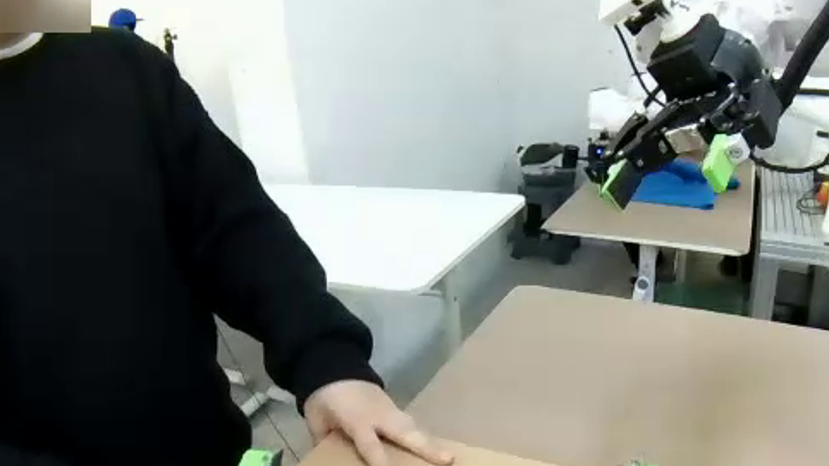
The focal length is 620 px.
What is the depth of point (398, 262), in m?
1.226
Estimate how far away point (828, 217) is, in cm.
143.1
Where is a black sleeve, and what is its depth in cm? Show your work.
Location: (260, 275)
Edge pixels: (187, 264), (273, 203)
Size in pixels = √((273 − 187)² + (264 − 203)²) = 105 px
Actual size ≈ 11.1 cm
Depth = focal length × actual size ÷ size in pixels = 620 × 11.1 ÷ 105 = 65.5 cm
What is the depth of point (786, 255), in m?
1.443
